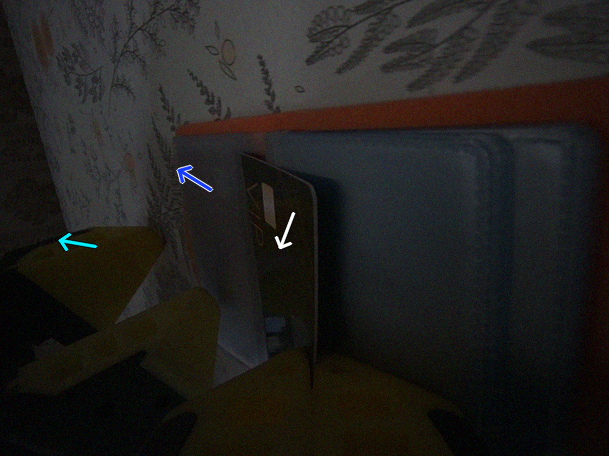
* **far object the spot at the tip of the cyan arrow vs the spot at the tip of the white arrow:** the spot at the tip of the cyan arrow
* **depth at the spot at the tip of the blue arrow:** 6.2 inches
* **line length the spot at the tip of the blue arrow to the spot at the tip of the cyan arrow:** 3.4 inches
